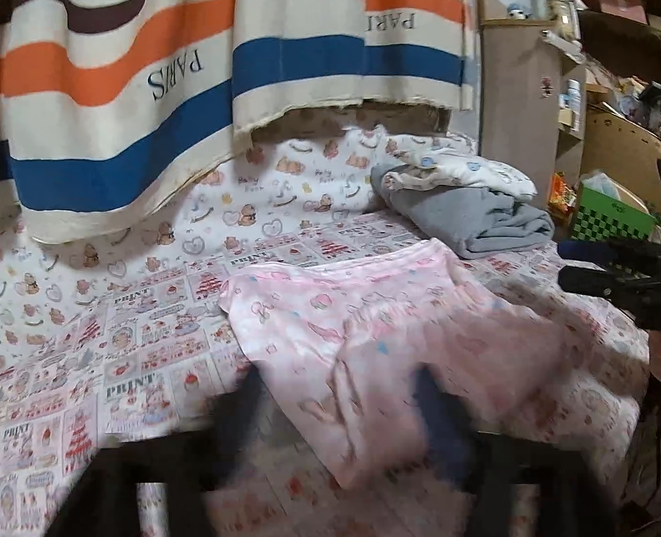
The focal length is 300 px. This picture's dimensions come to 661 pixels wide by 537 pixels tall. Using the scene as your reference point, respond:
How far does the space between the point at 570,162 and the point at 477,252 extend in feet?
1.923

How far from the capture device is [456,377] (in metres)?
0.168

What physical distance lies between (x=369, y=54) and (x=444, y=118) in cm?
22.7

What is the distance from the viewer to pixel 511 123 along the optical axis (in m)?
0.531

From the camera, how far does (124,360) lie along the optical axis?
0.744 ft

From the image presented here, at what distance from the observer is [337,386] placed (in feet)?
0.625

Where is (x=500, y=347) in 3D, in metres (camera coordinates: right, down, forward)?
(0.125, 0.056, 0.187)

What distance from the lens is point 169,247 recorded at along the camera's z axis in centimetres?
39.7

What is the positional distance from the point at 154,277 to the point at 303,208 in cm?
25.8

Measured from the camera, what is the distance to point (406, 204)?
0.458 meters

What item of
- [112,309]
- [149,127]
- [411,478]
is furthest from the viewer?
[112,309]

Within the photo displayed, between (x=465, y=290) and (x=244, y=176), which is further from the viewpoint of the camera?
(x=244, y=176)

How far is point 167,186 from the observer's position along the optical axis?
33.2cm

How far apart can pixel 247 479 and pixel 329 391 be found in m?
0.086

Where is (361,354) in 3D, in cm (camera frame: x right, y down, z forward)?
(2.1, 5.8, 19.5)

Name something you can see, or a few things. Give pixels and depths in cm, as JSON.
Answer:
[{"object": "white printed cloth", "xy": [468, 171], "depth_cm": 37.8}, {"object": "folded grey garment", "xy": [477, 219], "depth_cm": 36.1}, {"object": "striped blanket", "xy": [154, 94], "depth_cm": 23.6}, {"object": "pink pants", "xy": [386, 334], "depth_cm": 20.4}, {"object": "patterned bed sheet", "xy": [112, 354], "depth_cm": 23.2}]

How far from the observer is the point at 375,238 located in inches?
17.52

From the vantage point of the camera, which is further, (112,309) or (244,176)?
(244,176)
